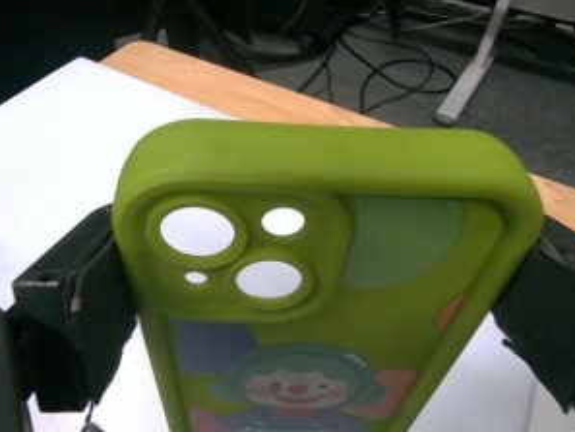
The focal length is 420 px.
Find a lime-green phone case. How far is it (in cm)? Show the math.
Position in the image: (324, 243)
Edges: (128, 276), (510, 276)
Span in the image = 510 − 128 = 382 px
Physical span ≈ 7.1 cm
Distance = focal length × physical span ÷ span in the image = 420 × 7.1 ÷ 382 = 7.8 cm
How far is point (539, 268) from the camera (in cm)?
7.2
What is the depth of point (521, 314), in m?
0.08
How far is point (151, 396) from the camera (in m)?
0.27
